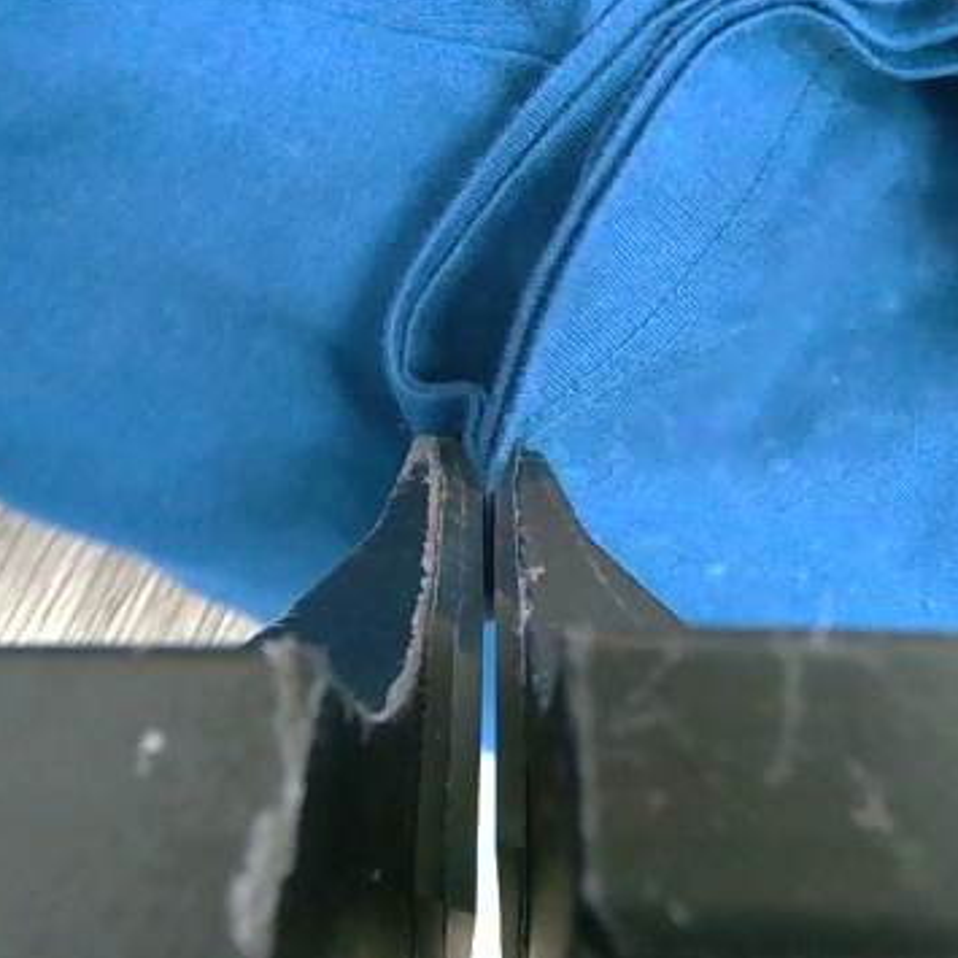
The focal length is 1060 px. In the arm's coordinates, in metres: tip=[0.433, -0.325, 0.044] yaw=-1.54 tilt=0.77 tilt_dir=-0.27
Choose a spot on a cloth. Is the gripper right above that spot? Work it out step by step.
Cloth: pixel (711, 93)
Where the gripper would land: (481, 463)
Gap right in the picture ≈ 0.033 m
Gap up in the picture ≈ 0.052 m
Picture right, in the arm's axes = (cos(yaw), sin(yaw)) = (cos(-1.54), sin(-1.54)) = (0.031, -1.000)
Picture up, in the arm's axes = (-sin(yaw), cos(yaw)) = (1.000, 0.031)
Move = gap right × picture right + gap up × picture up = 0.033 × (0.031, -1.000) + 0.052 × (1.000, 0.031) = (0.053, -0.031) m
New position = tip + move = (0.433, -0.325) + (0.053, -0.031) = (0.486, -0.356) m
Length of the move = √(0.053² + (-0.031)²) = 0.061 m
Lined up (within 0.02 m)? 0.061 ≥ 0.02, so no
